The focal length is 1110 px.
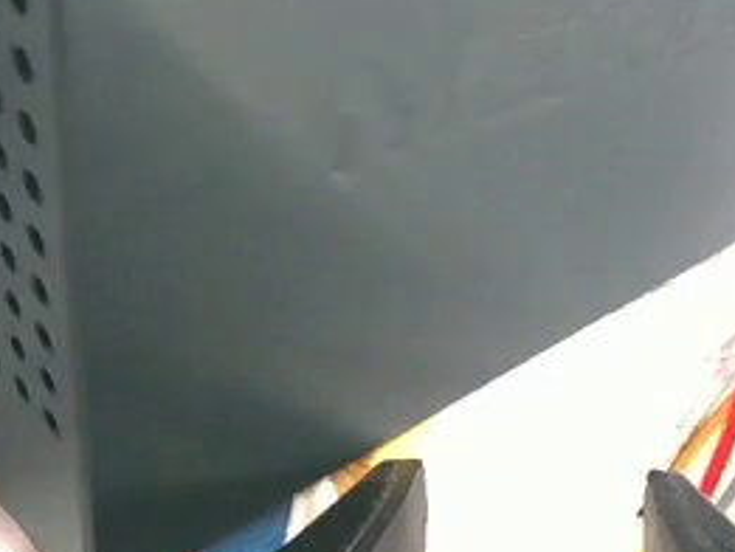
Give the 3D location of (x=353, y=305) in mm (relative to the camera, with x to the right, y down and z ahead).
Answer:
(-1, 3, 112)

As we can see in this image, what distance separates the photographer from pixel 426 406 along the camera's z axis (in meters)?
0.14

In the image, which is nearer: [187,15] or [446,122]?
[187,15]

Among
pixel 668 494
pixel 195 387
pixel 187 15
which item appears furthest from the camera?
pixel 668 494

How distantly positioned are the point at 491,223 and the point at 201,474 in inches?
1.59

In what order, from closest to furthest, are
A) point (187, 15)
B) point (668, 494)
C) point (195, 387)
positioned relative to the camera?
point (187, 15) → point (195, 387) → point (668, 494)

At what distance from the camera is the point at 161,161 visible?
8.4cm

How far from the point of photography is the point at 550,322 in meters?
0.15

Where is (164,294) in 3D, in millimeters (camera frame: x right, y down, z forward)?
(-16, 2, 93)

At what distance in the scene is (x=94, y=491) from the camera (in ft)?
0.33

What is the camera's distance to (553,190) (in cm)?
12.6

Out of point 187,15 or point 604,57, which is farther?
point 604,57

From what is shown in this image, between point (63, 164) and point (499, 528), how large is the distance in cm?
19.6

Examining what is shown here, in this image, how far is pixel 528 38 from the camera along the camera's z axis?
106 mm

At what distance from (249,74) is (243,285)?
2.1 cm

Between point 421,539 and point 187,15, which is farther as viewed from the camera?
point 421,539

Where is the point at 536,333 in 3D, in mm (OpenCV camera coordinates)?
(23, 8, 145)

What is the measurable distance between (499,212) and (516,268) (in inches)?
0.48

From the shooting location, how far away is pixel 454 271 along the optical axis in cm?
12.2

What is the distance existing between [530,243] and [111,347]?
0.06 m

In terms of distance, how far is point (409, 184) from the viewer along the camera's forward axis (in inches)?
4.19

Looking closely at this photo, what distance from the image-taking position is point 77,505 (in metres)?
0.10

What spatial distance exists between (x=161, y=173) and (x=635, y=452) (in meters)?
0.24
